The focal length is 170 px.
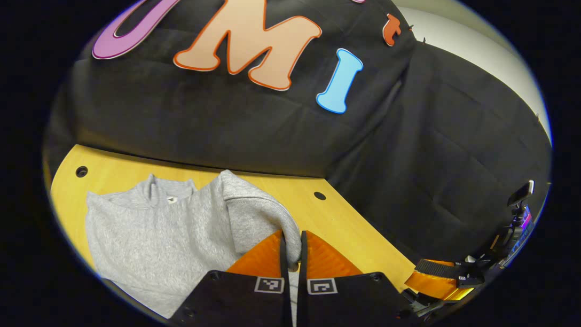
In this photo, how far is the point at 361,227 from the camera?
1.708ft

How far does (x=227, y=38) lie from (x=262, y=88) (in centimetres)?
18.3

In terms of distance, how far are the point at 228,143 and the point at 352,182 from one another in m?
0.646

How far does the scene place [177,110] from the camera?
0.337 metres

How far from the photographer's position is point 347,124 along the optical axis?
1.982 feet

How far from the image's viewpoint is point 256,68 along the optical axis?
353 mm

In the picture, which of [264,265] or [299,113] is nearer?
[264,265]

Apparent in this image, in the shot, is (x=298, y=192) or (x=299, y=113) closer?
(x=299, y=113)

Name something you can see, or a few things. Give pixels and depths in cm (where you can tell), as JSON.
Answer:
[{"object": "ribbed cuff", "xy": [275, 220], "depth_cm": 13.8}, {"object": "sweatshirt", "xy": [158, 231]}]

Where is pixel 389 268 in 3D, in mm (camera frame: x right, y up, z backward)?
(287, -356, -349)

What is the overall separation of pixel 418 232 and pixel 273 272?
795mm

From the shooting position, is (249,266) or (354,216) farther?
(354,216)

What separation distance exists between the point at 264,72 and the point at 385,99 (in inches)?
21.66

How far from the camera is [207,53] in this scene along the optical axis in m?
0.277

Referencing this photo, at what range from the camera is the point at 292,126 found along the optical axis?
19.99 inches

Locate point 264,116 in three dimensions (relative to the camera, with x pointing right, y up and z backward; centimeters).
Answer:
(-7.2, 14.5, -44.9)

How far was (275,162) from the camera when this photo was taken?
0.568 metres

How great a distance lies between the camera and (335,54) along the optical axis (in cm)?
41.0
